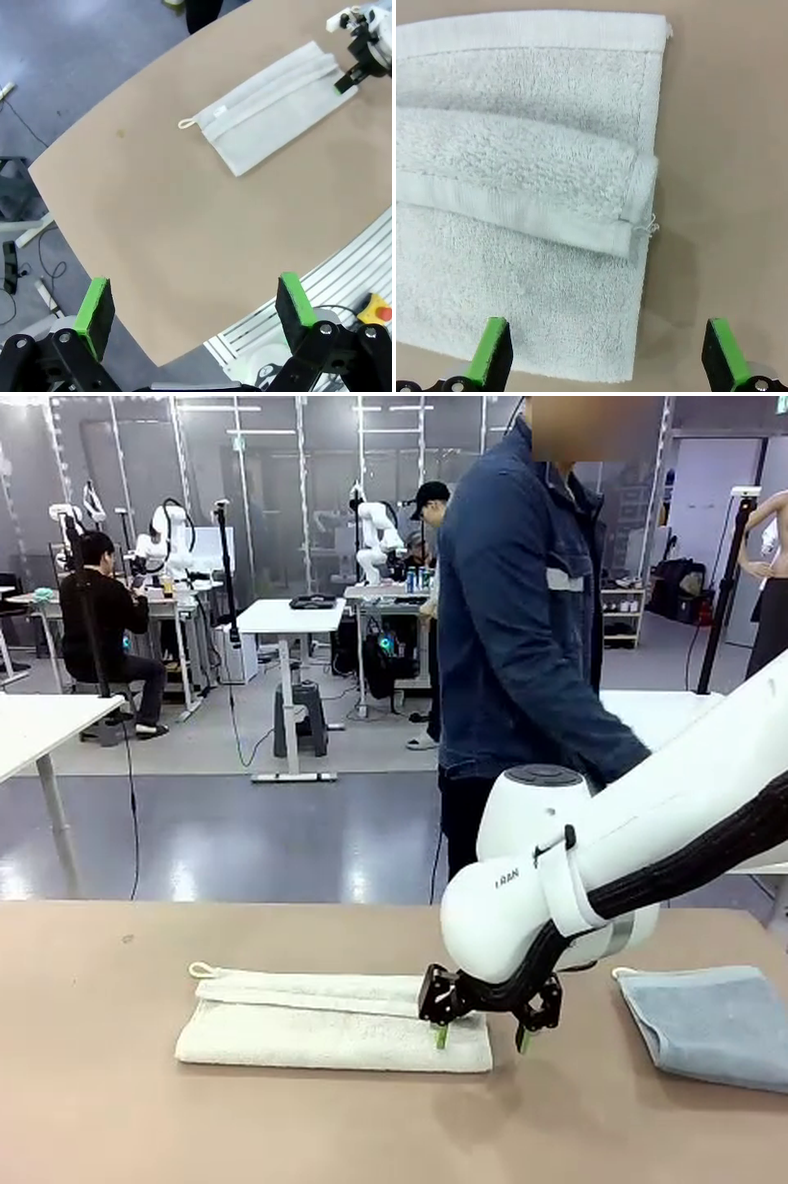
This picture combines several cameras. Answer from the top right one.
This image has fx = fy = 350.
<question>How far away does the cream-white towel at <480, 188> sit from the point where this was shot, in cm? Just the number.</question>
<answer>13.4</answer>
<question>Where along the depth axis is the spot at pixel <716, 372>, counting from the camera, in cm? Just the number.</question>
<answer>10.0</answer>
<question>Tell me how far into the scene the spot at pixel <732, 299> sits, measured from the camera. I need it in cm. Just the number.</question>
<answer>14.7</answer>
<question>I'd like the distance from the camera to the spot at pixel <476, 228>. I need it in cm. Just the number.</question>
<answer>15.2</answer>
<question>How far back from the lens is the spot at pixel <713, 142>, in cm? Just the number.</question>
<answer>13.2</answer>
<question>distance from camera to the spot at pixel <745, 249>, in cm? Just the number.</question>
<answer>14.1</answer>
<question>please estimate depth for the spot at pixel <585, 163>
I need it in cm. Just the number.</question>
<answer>12.4</answer>
